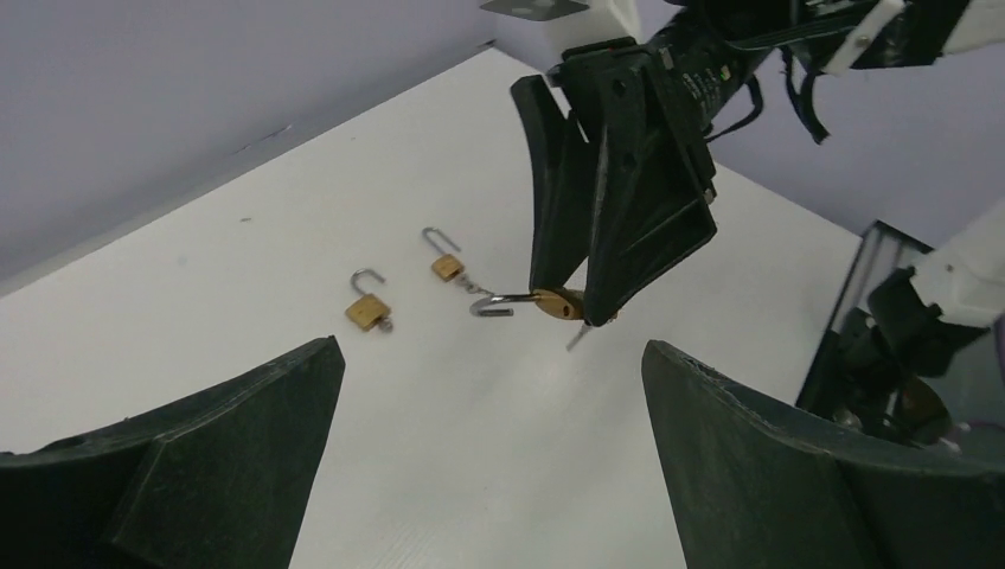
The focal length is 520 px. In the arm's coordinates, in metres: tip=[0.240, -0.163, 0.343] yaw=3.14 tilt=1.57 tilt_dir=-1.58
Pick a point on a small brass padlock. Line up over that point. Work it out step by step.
Small brass padlock: at (367, 311)
Going straight down, the gripper lands: below the picture
Error right in the picture ≈ -0.103 m
Error up in the picture ≈ 0.244 m
Picture right, in the arm's axes = (cos(yaw), sin(yaw)) = (cos(3.14), sin(3.14)) = (-1.000, 0.002)
Picture up, in the arm's axes = (-sin(yaw), cos(yaw)) = (-0.002, -1.000)
Move = error right × picture right + error up × picture up = -0.103 × (-1.000, 0.002) + 0.244 × (-0.002, -1.000) = (0.103, -0.244) m
Goal = tip + move = (0.240, -0.163) + (0.103, -0.244) = (0.343, -0.407) m
Length of the move = √(0.103² + (-0.244)²) = 0.265 m
Lined up before moving (within 0.02 m)? 0.265 ≥ 0.02, so no
